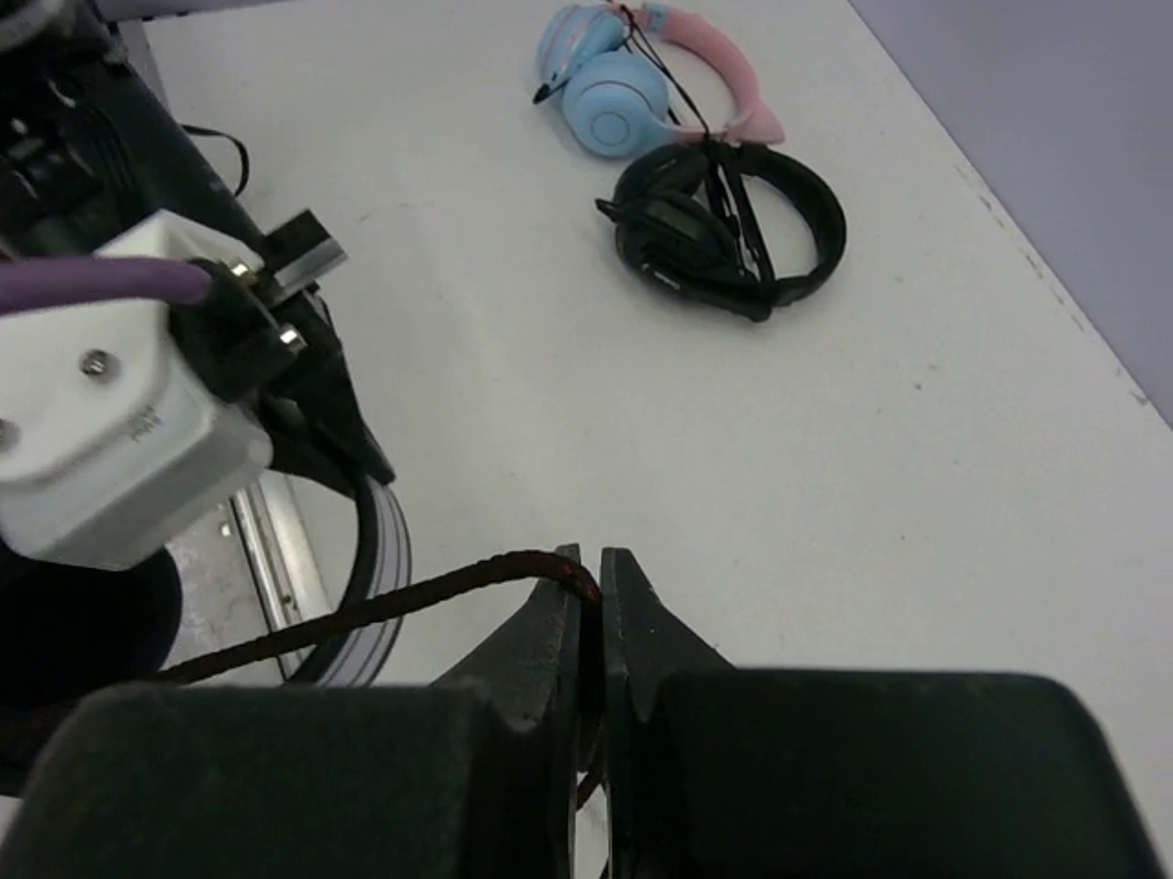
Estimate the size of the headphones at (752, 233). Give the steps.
True size ≈ 19.0 cm
Opposite edges: (621, 174), (833, 271)
Apparent size = √((833 - 621)² + (271 - 174)²) = 233 px
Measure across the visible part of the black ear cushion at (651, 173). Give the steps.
True size ≈ 7.1 cm
Opposite edges: (620, 178), (705, 165)
Apparent size = √((705 - 620)² + (178 - 165)²) = 86 px
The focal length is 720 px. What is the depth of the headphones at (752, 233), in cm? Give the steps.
Distance = focal length · true size / apparent size = 720 · 19.0 / 233 = 58.7 cm
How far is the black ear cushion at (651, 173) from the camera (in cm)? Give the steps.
Distance = focal length · true size / apparent size = 720 · 7.1 / 86 = 59.4 cm
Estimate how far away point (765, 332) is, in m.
0.598
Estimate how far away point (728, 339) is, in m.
0.589
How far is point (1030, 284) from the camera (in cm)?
66.4
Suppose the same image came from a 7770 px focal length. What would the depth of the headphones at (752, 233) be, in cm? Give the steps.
Distance = focal length · true size / apparent size = 7770 · 19.0 / 233 = 633.6 cm
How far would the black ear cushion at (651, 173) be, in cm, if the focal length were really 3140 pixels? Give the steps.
Distance = focal length · true size / apparent size = 3140 · 7.1 / 86 = 259.2 cm
